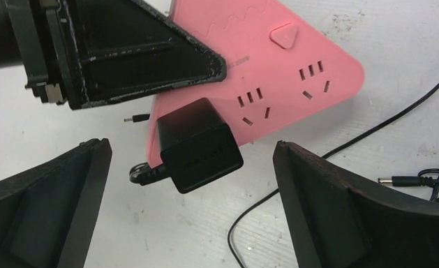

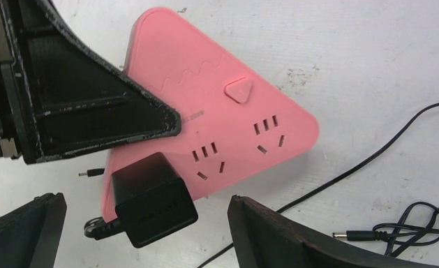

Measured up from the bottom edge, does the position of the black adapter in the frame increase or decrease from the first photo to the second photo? Decrease.
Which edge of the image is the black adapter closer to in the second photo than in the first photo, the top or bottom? Bottom.
